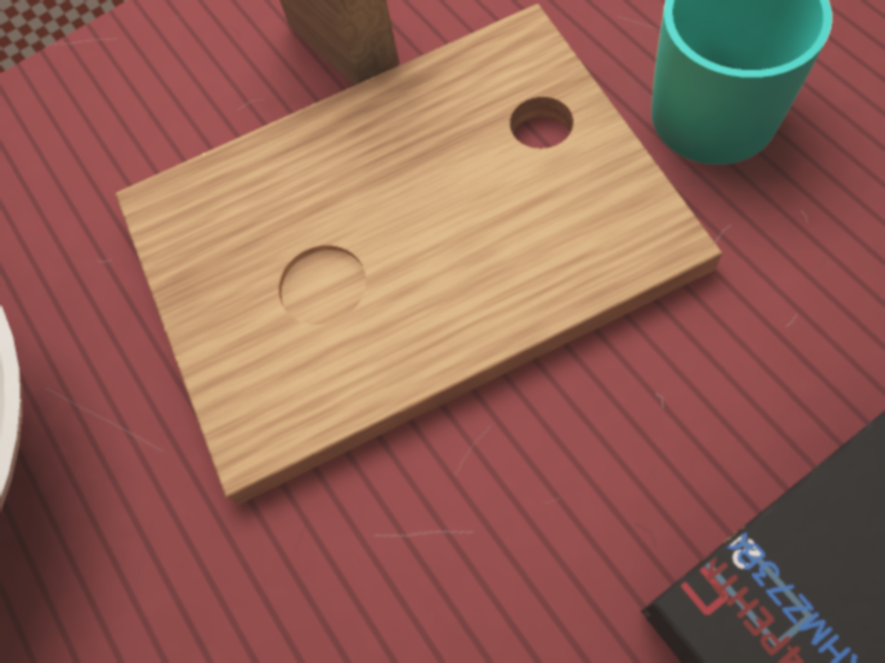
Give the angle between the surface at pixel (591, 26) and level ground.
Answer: 0 degrees.
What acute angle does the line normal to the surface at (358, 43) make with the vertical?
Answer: 90 degrees.
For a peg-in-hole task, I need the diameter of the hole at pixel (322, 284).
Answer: 27 mm.
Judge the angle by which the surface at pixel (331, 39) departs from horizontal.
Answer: 90 degrees.
